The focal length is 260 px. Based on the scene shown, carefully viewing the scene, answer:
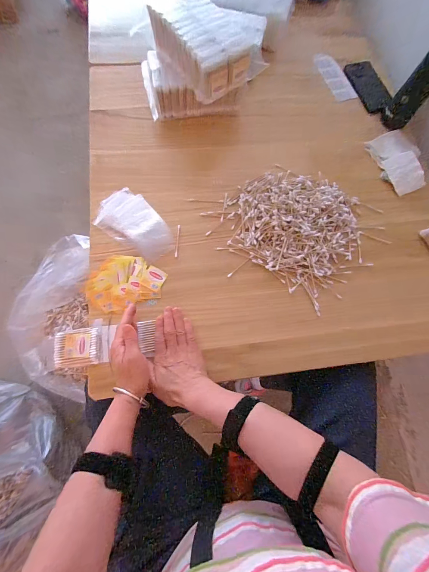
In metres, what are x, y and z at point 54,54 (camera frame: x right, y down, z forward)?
(-0.872, -1.262, 1.425)

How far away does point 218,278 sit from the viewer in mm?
495

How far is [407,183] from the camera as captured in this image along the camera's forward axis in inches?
20.48

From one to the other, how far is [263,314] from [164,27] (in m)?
0.562

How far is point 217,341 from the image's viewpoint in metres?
0.461

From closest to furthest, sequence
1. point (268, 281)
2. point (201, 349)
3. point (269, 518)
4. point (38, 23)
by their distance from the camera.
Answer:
point (269, 518), point (201, 349), point (268, 281), point (38, 23)

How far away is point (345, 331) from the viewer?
44.4 cm

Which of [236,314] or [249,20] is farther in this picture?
[249,20]

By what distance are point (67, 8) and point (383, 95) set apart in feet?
5.603

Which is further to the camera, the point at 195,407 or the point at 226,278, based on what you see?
the point at 226,278

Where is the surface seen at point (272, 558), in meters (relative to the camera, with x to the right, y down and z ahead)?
(0.047, 0.221, 0.212)

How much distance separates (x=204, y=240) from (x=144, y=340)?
217 millimetres

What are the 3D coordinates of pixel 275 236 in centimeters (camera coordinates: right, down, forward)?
(11.7, -9.4, 50.1)

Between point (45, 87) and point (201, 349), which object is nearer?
point (201, 349)

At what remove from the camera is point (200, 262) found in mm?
501

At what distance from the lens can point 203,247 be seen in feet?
1.663

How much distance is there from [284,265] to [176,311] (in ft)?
0.722

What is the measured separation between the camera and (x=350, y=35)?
2.274ft

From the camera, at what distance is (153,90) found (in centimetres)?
54.2

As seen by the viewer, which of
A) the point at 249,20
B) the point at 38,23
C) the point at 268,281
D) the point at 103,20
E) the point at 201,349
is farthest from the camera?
the point at 38,23

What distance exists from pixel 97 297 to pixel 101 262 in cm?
6.6

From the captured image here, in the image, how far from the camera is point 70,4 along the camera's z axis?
4.456 ft

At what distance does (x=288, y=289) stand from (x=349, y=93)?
0.515m
